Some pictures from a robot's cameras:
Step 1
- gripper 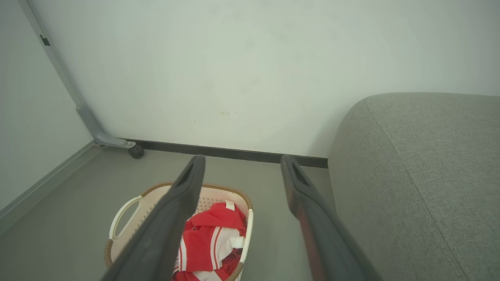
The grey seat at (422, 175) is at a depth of 0.252 m.
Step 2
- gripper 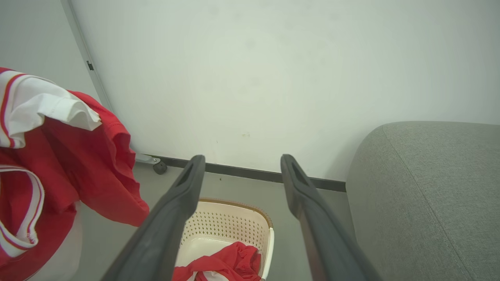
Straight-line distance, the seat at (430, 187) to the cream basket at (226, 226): 0.485 m.
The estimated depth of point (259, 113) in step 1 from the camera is 0.653 m.
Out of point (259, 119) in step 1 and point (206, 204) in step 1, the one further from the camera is point (259, 119) in step 1.
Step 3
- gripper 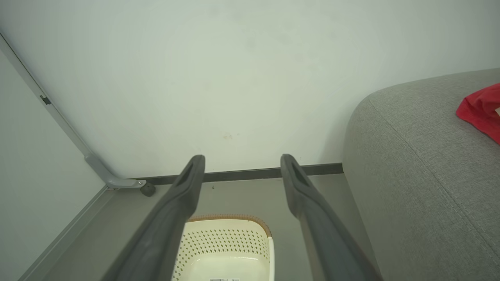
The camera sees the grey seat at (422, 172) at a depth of 0.247 m.
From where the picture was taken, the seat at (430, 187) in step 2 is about 0.289 m away.
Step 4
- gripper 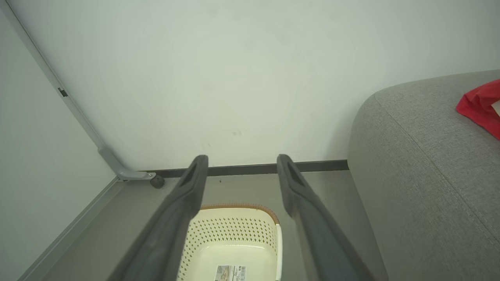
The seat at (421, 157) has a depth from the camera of 0.273 m.
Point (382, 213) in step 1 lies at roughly 0.274 m from the camera.
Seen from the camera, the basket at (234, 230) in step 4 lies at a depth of 0.556 m.
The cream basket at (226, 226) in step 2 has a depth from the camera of 0.578 m.
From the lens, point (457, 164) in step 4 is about 0.231 m away.
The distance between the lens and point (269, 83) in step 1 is 0.580 m.
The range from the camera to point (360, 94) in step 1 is 0.536 m.
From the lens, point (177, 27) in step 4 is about 0.525 m away.
